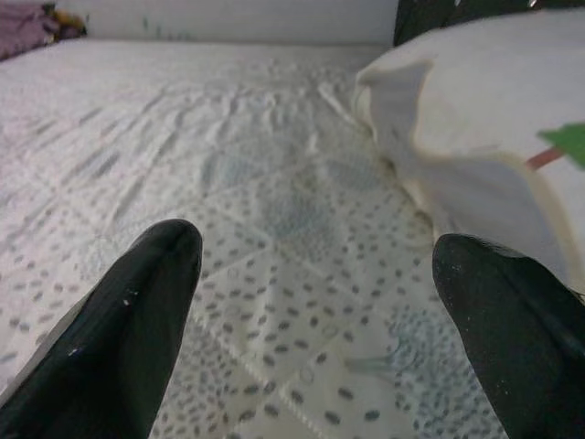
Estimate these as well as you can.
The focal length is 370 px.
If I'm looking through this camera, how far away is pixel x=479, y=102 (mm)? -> 294
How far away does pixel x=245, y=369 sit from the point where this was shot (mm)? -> 217
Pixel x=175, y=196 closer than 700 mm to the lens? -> Yep.
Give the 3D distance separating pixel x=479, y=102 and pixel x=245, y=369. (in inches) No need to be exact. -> 10
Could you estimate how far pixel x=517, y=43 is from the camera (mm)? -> 316
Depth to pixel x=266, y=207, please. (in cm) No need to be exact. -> 37
